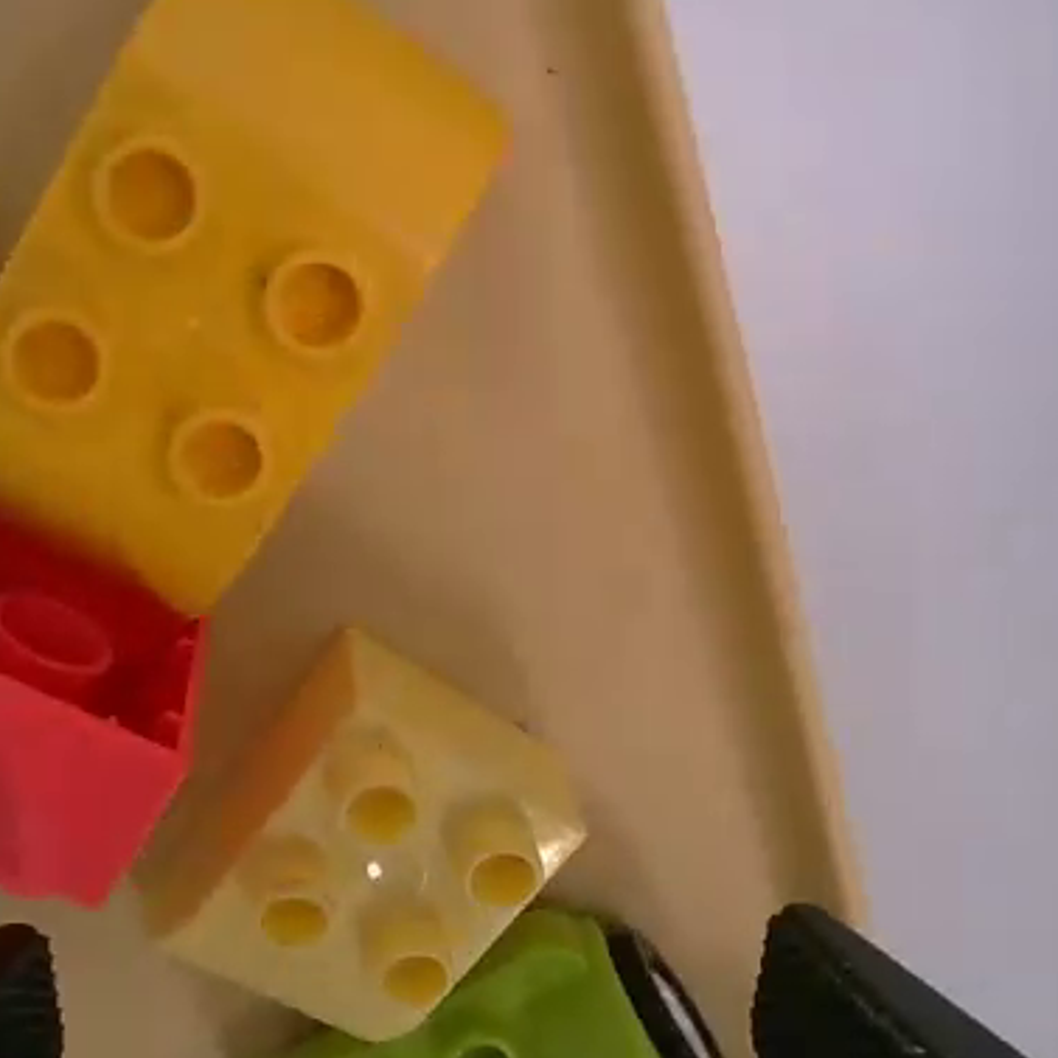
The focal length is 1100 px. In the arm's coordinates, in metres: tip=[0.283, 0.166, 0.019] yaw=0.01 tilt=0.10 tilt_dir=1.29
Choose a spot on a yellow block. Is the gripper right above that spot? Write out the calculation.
Yellow block: pixel (276, 169)
Spot straight below the gripper: (400, 807)
Offset right in the image ≈ -0.010 m
Offset up in the image ≈ 0.066 m
Image right, in the arm's axes = (cos(yaw), sin(yaw)) = (cos(0.01), sin(0.01)) = (1.000, 0.010)
Image up, in the arm's axes = (-sin(yaw), cos(yaw)) = (-0.010, 1.000)
Move = offset right × image right + offset up × image up = -0.010 × (1.000, 0.010) + 0.066 × (-0.010, 1.000) = (-0.011, 0.066) m
Target = tip + move = (0.283, 0.166) + (-0.011, 0.066) = (0.272, 0.232) m
Length of the move = √((-0.011)² + 0.066²) = 0.067 m
Lined up (within 0.02 m)? 0.067 ≥ 0.02, so no
